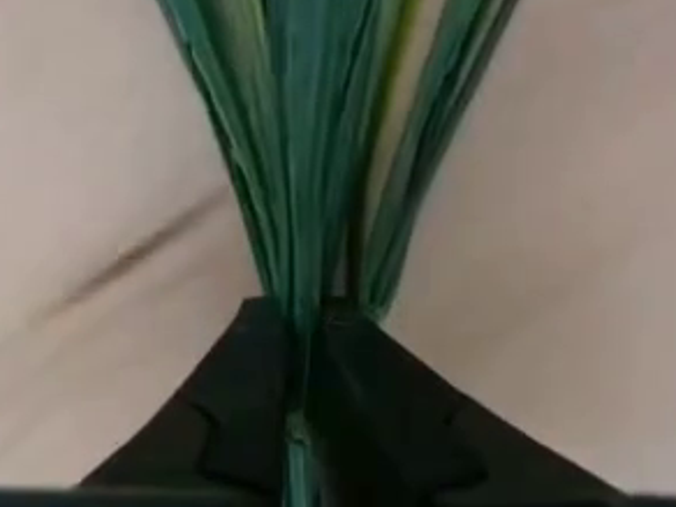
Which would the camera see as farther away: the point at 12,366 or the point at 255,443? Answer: the point at 12,366
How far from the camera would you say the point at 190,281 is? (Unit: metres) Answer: 0.103 m
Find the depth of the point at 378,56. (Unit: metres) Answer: 0.102 m
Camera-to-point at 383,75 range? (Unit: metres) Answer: 0.103 m
